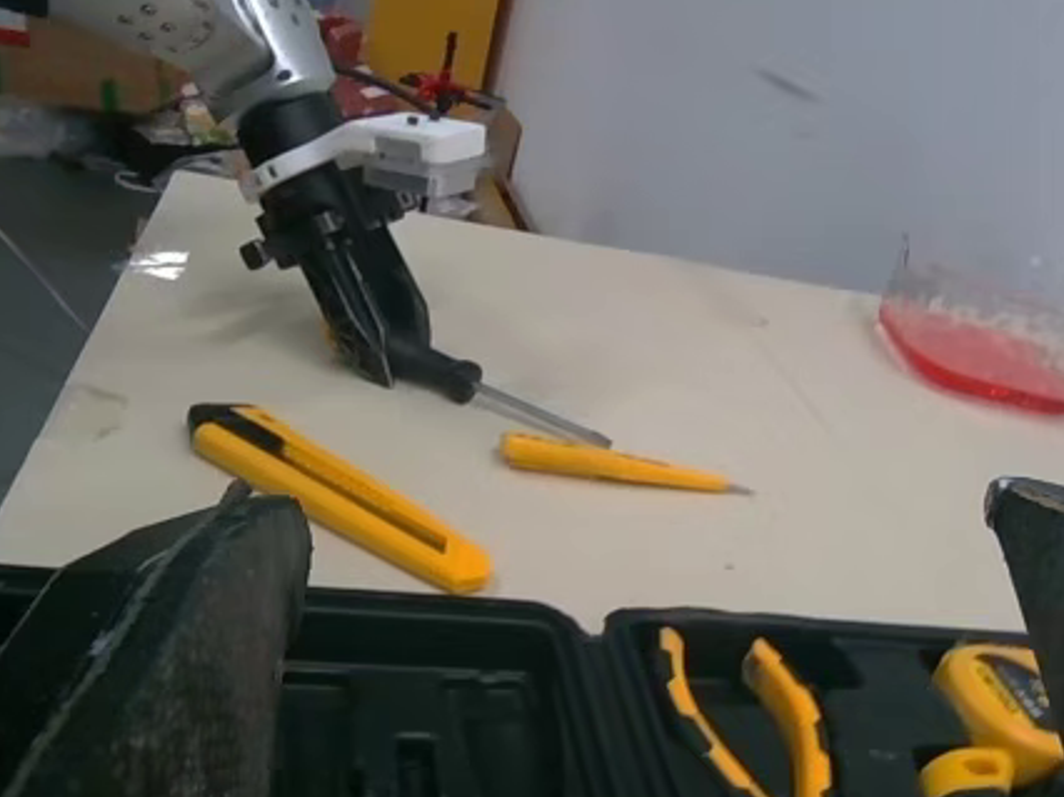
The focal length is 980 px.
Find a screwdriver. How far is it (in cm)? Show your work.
Position in the image: (425, 366)
Edges: (386, 349), (610, 442)
Apparent size = √((610 - 386)² + (442 - 349)²) = 243 px
Real size ≈ 11.8 cm
Distance from the camera = focal length × real size / apparent size = 980 × 11.8 / 243 = 47.6 cm
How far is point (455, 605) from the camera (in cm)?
30.3
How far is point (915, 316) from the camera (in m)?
0.747
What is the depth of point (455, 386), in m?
0.476
